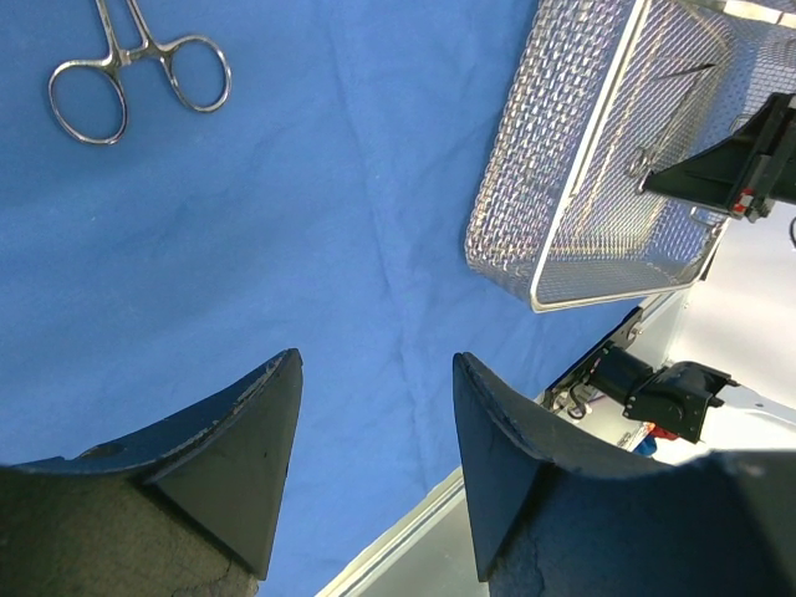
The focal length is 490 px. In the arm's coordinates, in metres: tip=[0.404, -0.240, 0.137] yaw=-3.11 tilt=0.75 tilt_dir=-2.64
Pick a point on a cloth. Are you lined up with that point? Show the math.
Cloth: at (294, 217)
Where the gripper would land if lowered vertically: (226, 235)
Offset right in the image: about 0.036 m
Offset up in the image: about -0.001 m
Image right, in the arm's axes = (cos(yaw), sin(yaw)) = (cos(-3.11), sin(-3.11)) = (-1.000, -0.032)
Image up, in the arm's axes = (-sin(yaw), cos(yaw)) = (0.032, -1.000)
Move = offset right * image right + offset up * image up = 0.036 * (-1.000, -0.032) + (-0.001) * (0.032, -1.000) = (-0.036, 0.000) m
Goal = tip + move = (0.404, -0.240) + (-0.036, 0.000) = (0.368, -0.240) m
Distance to move = sqrt((-0.036)^2 + 0.000^2) = 0.036 m
Lined up (within 0.02 m)? 0.036 >= 0.02, so no
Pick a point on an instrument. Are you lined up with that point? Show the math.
Instrument: at (151, 49)
Where the gripper would land if lowered vertically: (226, 235)
Offset right in the image: about -0.015 m
Offset up in the image: about 0.077 m
Image right, in the arm's axes = (cos(yaw), sin(yaw)) = (cos(-3.11), sin(-3.11)) = (-1.000, -0.032)
Image up, in the arm's axes = (-sin(yaw), cos(yaw)) = (0.032, -1.000)
Move = offset right * image right + offset up * image up = -0.015 * (-1.000, -0.032) + 0.077 * (0.032, -1.000) = (0.017, -0.077) m
Goal = tip + move = (0.404, -0.240) + (0.017, -0.077) = (0.421, -0.317) m
Distance to move = sqrt(0.017^2 + (-0.077)^2) = 0.079 m
Lined up (within 0.02 m)? 0.079 >= 0.02, so no
